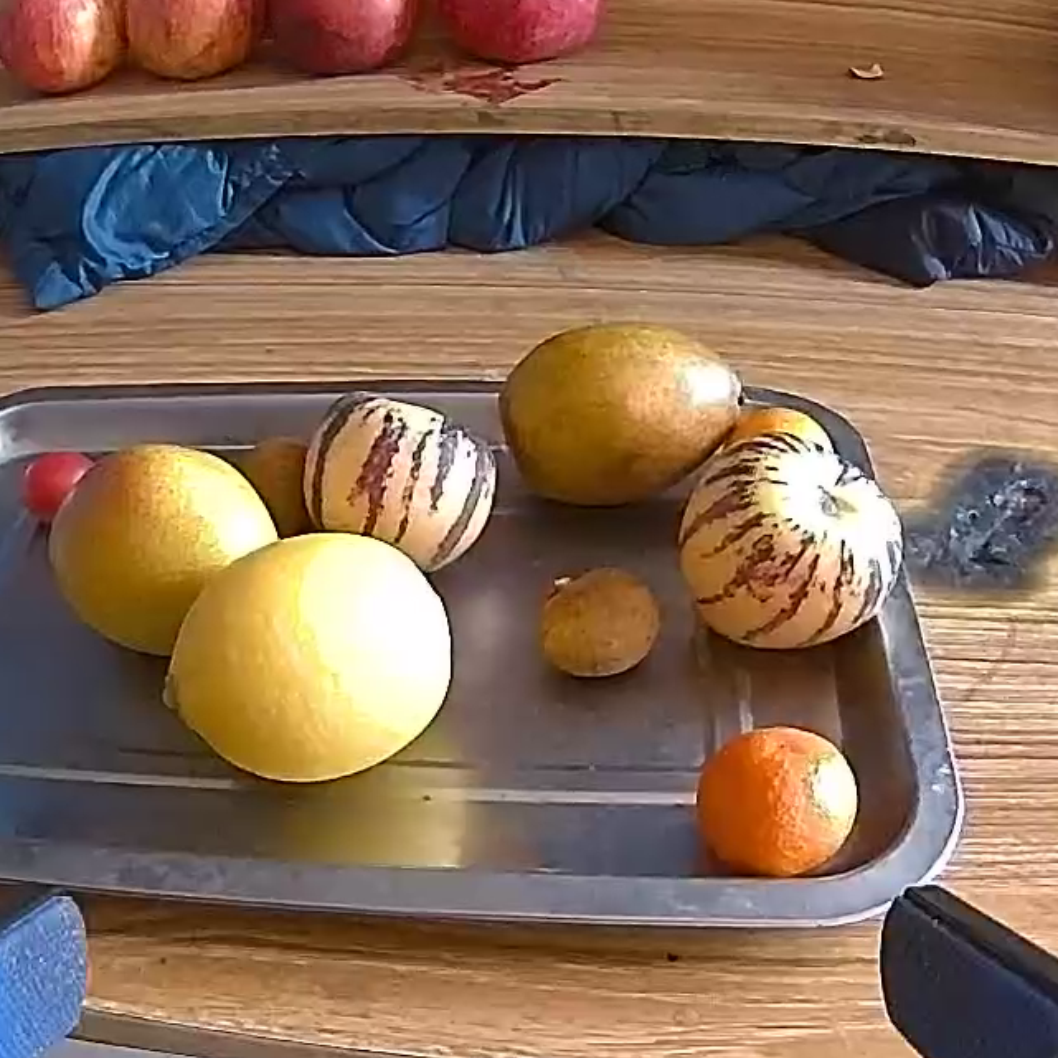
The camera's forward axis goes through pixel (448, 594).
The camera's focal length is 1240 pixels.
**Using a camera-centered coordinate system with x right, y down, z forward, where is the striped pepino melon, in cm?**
(7.1, -1.5, 27.9)

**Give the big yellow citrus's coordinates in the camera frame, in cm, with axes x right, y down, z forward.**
(-3.5, 1.1, 26.0)

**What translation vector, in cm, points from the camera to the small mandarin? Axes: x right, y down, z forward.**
(6.1, 4.1, 24.7)

